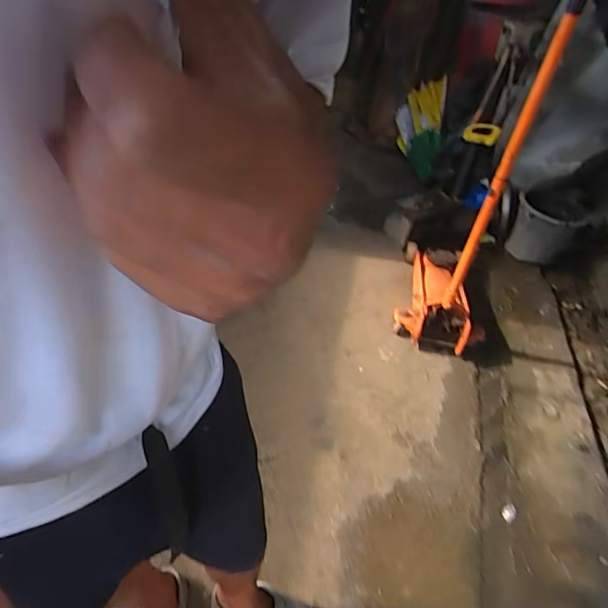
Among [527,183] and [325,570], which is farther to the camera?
[527,183]

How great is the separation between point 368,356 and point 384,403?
20.8cm

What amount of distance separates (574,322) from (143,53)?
2.179 metres

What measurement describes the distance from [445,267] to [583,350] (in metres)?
0.616

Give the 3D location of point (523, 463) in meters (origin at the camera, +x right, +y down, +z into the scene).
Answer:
(0.656, 0.480, 1.382)

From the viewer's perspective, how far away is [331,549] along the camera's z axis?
1185 mm

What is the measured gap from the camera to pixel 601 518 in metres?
1.342

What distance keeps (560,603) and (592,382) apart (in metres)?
0.864

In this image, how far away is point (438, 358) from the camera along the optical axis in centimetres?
173.1

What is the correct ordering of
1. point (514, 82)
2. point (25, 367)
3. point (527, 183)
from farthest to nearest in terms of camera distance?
point (527, 183) > point (514, 82) > point (25, 367)

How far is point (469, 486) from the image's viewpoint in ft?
4.474

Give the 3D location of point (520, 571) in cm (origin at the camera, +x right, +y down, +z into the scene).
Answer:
(55.8, 69.4, 118.7)

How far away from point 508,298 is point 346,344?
78.6 centimetres

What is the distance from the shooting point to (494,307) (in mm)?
2011

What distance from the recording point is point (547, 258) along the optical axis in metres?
2.064

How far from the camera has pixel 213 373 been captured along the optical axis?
1.674ft

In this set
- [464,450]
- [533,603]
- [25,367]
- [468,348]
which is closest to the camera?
[25,367]

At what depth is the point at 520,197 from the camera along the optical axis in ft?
6.796

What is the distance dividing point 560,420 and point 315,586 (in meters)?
0.991

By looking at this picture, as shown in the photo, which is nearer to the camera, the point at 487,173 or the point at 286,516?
the point at 286,516

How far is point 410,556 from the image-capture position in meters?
1.191

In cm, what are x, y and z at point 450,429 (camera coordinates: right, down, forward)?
(48.3, 41.9, 151.4)

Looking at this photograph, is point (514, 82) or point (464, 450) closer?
point (464, 450)
